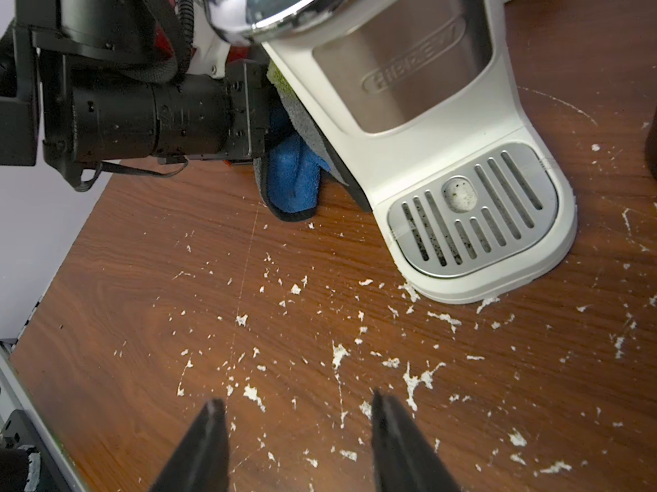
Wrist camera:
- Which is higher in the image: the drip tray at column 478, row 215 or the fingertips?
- the drip tray at column 478, row 215
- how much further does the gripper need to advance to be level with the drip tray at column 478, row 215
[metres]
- 0.152 metres
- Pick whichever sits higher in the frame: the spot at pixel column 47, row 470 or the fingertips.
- the fingertips
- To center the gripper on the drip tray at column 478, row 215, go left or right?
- right
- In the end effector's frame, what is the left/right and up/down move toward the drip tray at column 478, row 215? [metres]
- right 0.122 metres / down 0.026 metres
